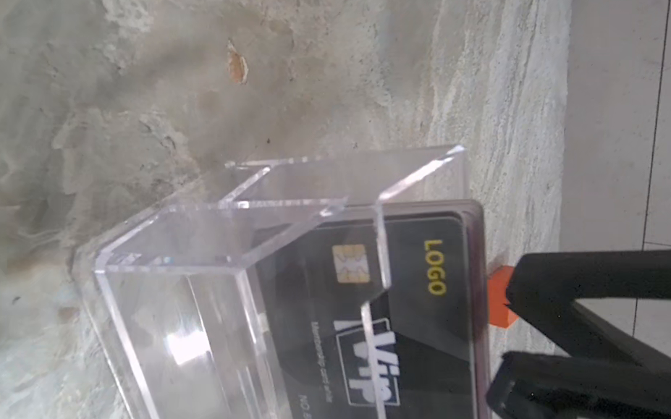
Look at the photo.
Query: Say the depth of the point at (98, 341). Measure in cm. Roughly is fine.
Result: approx. 12 cm
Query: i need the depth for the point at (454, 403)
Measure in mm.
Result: approx. 145 mm
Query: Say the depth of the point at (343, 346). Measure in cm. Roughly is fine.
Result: approx. 14 cm
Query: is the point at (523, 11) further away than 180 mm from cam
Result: yes
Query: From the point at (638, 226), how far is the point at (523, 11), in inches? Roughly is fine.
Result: approx. 12 in
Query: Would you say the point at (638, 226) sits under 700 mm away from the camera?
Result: yes
